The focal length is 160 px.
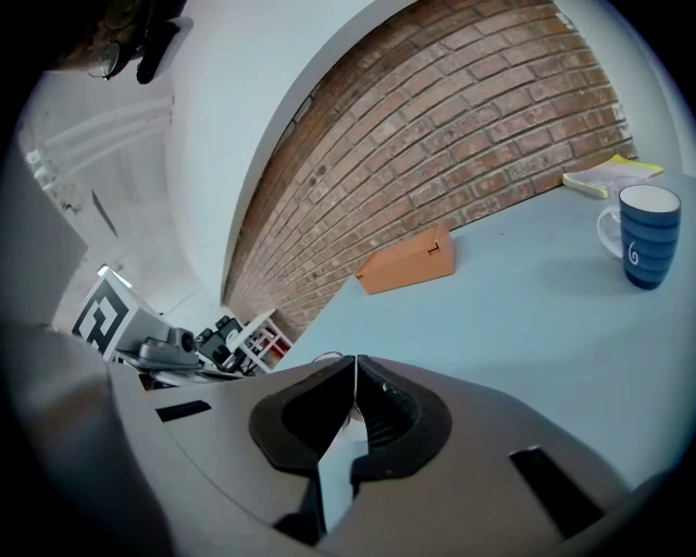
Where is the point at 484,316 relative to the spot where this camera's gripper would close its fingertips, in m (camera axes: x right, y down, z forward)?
(0.185, 0.001, 0.079)

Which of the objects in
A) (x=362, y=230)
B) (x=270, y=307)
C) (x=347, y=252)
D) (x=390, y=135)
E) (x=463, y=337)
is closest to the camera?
(x=463, y=337)

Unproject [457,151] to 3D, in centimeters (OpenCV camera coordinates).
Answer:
(28.7, -34.6, 34.3)

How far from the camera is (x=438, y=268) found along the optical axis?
0.309 m

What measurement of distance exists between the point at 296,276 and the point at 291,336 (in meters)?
1.167

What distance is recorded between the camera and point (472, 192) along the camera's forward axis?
0.383 metres

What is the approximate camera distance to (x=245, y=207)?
813 millimetres

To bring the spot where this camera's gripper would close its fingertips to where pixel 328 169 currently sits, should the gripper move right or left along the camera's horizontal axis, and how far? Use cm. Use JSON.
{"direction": "left", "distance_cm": 8.6}

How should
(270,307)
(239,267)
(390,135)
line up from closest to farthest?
(390,135) → (239,267) → (270,307)

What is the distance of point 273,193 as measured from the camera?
743mm

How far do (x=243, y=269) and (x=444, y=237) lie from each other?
178.8 cm

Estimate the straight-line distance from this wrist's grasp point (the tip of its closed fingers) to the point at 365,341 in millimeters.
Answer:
217

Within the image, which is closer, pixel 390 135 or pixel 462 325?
pixel 462 325

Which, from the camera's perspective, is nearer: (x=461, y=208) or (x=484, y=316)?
(x=484, y=316)

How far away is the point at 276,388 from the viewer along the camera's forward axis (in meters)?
0.058

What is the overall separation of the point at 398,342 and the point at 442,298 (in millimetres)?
109

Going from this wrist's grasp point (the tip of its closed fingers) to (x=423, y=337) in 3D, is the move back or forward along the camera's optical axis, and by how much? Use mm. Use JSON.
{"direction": "forward", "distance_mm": 122}

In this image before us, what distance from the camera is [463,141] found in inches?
12.57

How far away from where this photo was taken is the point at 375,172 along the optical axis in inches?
19.18

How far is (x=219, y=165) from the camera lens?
0.624 metres

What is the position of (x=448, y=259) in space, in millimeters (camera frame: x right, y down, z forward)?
(183, -33, 290)

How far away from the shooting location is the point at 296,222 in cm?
78.6

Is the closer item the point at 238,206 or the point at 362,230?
the point at 362,230

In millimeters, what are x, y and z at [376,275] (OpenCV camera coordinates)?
(58, -2, 407)

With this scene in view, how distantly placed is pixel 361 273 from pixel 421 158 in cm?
38.5

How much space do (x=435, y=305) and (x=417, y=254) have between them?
10.8 centimetres

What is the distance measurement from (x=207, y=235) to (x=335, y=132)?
5.017 ft
